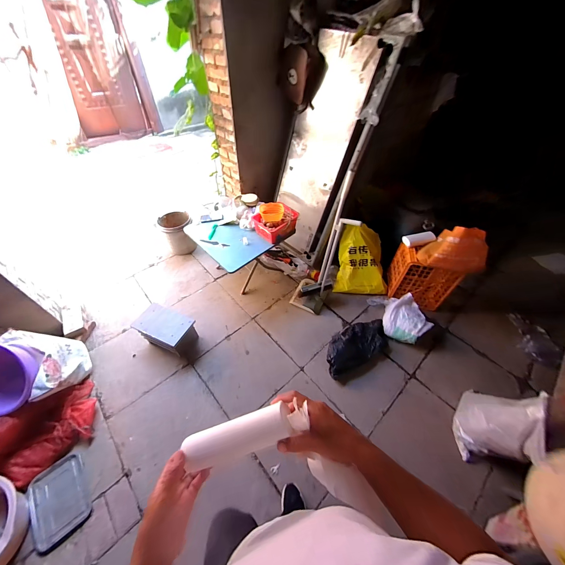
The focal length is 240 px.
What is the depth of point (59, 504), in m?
1.096
